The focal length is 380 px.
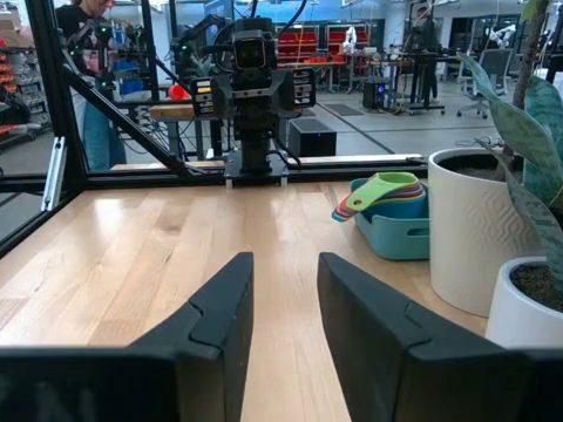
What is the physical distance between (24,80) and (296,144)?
3.001 meters

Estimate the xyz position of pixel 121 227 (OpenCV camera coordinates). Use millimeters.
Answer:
(-246, 26, 567)

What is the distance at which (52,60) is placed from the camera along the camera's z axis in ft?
2.050

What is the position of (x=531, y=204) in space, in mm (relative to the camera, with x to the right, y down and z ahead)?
(171, -4, 273)

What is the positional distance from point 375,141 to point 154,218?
2.937 meters

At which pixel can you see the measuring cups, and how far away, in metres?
(381, 186), 0.492 metres

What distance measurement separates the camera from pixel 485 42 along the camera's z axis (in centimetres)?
390.1

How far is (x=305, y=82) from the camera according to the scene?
583mm

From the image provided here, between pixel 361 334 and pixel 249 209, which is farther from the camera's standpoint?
pixel 249 209

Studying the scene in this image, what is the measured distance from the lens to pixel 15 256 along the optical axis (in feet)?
1.613

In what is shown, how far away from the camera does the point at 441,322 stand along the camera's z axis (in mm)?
69

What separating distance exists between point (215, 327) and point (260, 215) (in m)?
0.540

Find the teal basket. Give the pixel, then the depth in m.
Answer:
[394,238], 0.464 m

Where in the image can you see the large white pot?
(475, 229)

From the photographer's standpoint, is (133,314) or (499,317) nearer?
(499,317)

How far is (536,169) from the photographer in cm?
27.2

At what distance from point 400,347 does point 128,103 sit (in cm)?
184.7

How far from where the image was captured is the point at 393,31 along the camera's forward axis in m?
4.507

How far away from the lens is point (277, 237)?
53.6 centimetres

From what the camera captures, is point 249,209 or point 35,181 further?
point 35,181
